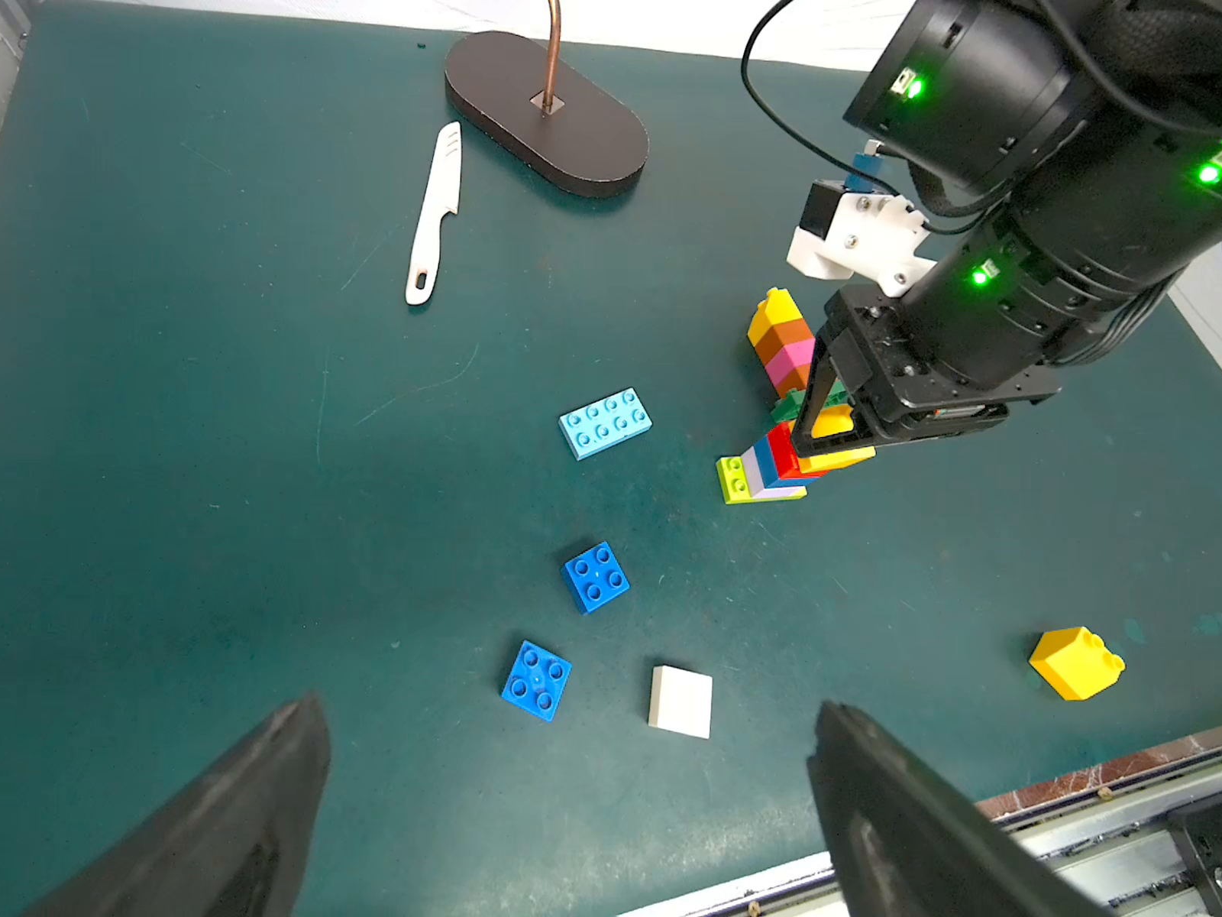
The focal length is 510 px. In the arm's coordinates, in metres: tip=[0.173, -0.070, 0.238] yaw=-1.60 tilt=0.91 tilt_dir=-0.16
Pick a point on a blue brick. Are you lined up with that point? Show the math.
Blue brick: at (541, 673)
Spot straight below the gripper: (503, 710)
Offset right in the image ≈ 0.019 m
Offset up in the image ≈ 0.019 m
Image right, in the arm's axes = (cos(yaw), sin(yaw)) = (cos(-1.60), sin(-1.60)) = (-0.029, -1.000)
Image up, in the arm's axes = (-sin(yaw), cos(yaw)) = (1.000, -0.029)
Move = offset right · image right + offset up · image up = 0.019 · (-0.029, -1.000) + 0.019 · (1.000, -0.029) = (0.018, -0.020) m
Target = tip + move = (0.173, -0.070) + (0.018, -0.020) = (0.191, -0.090) m
Distance to move = √(0.018² + (-0.020)²) = 0.027 m
Lined up (within 0.02 m)? 0.027 ≥ 0.02, so no
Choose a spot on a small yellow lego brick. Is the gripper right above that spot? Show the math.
Small yellow lego brick: at (1075, 663)
Spot straight below the gripper: (503, 710)
Offset right in the image ≈ 0.382 m
Offset up in the image ≈ 0.025 m
Image right, in the arm's axes = (cos(yaw), sin(yaw)) = (cos(-1.60), sin(-1.60)) = (-0.029, -1.000)
Image up, in the arm's axes = (-sin(yaw), cos(yaw)) = (1.000, -0.029)
Move = offset right · image right + offset up · image up = 0.382 · (-0.029, -1.000) + 0.025 · (1.000, -0.029) = (0.014, -0.383) m
Target = tip + move = (0.173, -0.070) + (0.014, -0.383) = (0.187, -0.453) m
Distance to move = √(0.014² + (-0.383)²) = 0.383 m
Lined up (within 0.02 m)? 0.383 ≥ 0.02, so no
